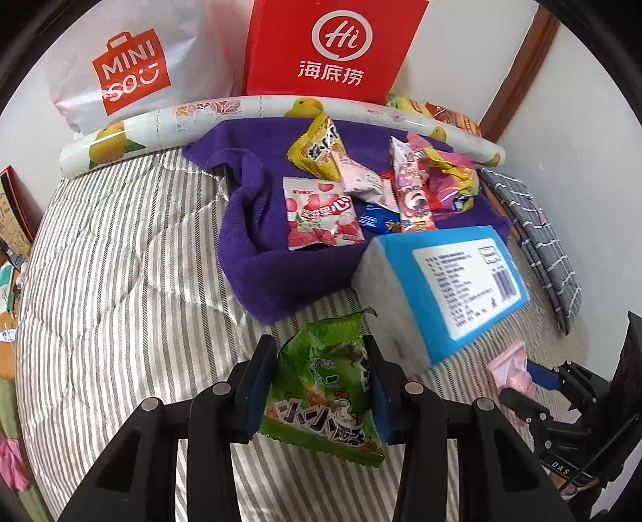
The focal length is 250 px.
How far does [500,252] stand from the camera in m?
0.184

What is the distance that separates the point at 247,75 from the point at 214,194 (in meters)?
0.207

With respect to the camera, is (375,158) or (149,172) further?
(375,158)

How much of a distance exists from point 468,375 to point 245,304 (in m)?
0.200

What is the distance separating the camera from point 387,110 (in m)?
0.296

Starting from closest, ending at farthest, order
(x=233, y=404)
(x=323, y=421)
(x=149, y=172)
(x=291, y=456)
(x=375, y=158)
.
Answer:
(x=233, y=404), (x=323, y=421), (x=291, y=456), (x=149, y=172), (x=375, y=158)

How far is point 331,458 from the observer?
0.130 meters

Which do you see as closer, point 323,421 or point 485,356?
point 323,421

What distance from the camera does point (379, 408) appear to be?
0.262 ft

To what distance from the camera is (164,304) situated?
157 mm

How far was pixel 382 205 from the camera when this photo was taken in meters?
0.220

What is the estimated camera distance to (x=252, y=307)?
0.161 m

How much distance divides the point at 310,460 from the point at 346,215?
18.7cm

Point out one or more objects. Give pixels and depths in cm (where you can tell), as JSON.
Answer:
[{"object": "red paper bag", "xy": [333, 44]}, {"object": "striped bed cover", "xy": [120, 281], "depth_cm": 15.4}, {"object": "white shopping bag", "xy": [128, 72]}, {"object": "green snack bag", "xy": [323, 391], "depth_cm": 9.8}, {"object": "purple towel", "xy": [256, 249]}]

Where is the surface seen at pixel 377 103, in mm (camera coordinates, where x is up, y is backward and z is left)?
(289, -323, -100)

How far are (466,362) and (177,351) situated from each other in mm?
238

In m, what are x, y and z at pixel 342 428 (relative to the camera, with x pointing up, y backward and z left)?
(-0.065, -0.094, -0.011)

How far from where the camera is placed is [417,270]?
14.4 centimetres
